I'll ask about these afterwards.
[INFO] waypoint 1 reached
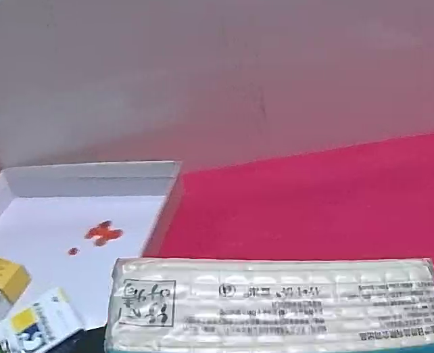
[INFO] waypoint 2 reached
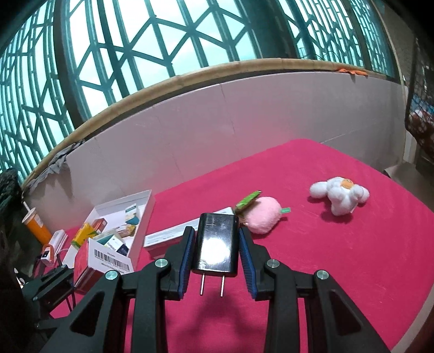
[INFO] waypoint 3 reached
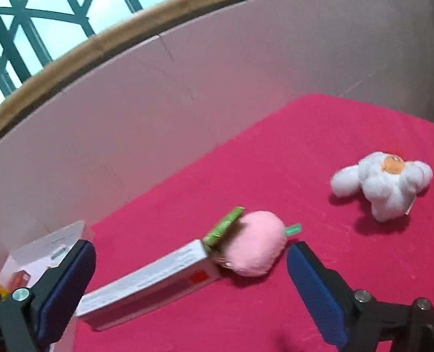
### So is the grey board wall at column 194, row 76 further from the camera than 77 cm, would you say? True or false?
False.

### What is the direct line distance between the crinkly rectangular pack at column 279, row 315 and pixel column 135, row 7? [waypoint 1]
They're about 37.5 cm apart.

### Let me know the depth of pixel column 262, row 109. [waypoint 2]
Looks like 49.0 cm.

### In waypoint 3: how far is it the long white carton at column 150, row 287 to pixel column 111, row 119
Best guess: 30.2 cm.

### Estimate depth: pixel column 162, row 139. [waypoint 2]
I'd say 45.2 cm.

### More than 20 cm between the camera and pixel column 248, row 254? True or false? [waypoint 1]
True.

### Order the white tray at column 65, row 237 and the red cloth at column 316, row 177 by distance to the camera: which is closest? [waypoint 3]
The red cloth is closer.

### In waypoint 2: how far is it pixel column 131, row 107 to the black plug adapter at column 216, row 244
Estimated: 47.6 cm.

